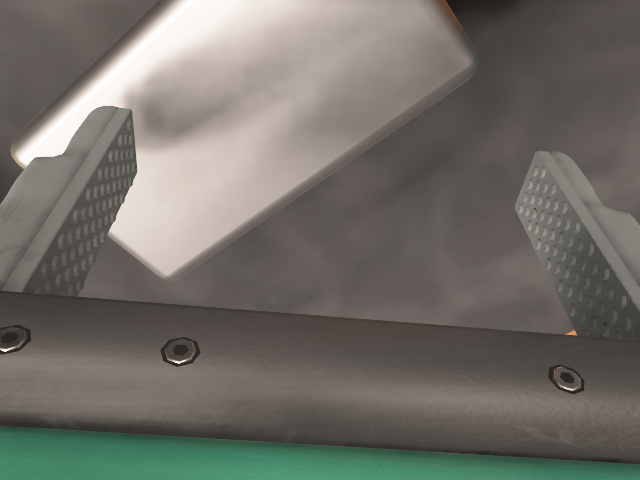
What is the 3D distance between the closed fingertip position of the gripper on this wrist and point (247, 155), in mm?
28

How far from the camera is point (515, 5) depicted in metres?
0.196

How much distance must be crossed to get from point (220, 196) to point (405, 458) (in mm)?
131

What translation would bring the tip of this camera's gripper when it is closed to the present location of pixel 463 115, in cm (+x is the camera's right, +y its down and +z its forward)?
(5.1, -2.5, 5.7)

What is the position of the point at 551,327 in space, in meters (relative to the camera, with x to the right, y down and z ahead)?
(0.117, 0.044, 0.290)

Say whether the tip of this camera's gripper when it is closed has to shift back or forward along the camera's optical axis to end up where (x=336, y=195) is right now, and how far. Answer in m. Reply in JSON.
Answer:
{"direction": "forward", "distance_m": 0.078}

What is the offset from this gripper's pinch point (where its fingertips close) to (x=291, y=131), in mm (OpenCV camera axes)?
(-13, -9, 6)

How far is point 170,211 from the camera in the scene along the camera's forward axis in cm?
18.5

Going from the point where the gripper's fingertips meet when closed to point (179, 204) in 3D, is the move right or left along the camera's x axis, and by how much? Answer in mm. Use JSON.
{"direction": "left", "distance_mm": 49}

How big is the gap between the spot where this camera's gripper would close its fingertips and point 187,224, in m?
0.057

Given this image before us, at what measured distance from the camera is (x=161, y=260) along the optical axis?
0.197 m

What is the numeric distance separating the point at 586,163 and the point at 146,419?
0.217 m

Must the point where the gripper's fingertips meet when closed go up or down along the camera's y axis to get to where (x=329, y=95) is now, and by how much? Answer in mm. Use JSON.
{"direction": "up", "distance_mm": 18}

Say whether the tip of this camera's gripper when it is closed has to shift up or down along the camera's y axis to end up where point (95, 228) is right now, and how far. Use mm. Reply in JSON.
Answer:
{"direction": "down", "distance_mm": 20}

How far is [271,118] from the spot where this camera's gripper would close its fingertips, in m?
0.022

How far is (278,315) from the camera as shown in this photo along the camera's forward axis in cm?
7.9

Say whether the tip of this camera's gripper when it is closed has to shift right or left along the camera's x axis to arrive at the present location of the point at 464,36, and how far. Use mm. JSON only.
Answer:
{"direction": "right", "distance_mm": 35}

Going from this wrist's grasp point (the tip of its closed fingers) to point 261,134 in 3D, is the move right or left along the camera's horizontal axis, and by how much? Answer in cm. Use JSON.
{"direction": "left", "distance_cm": 2.1}

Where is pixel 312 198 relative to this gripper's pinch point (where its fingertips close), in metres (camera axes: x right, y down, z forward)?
(-0.007, 0.005, 0.079)
